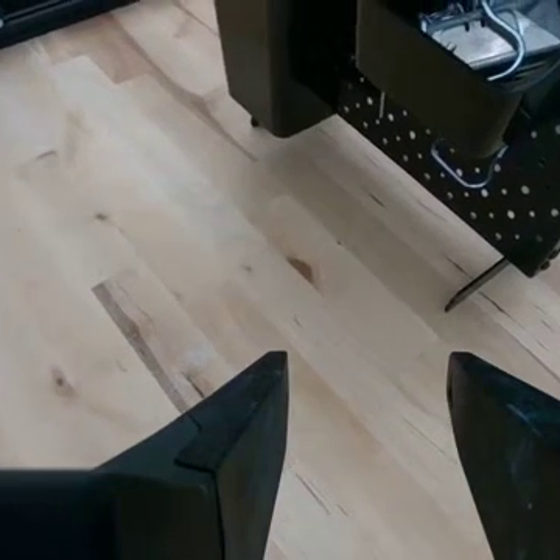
forward TCP travel left to the peg board seen at (557, 165) (cm): 21.8
TCP correction for the peg board seen at (557, 165) (cm): right: 13.3, up: 1.5
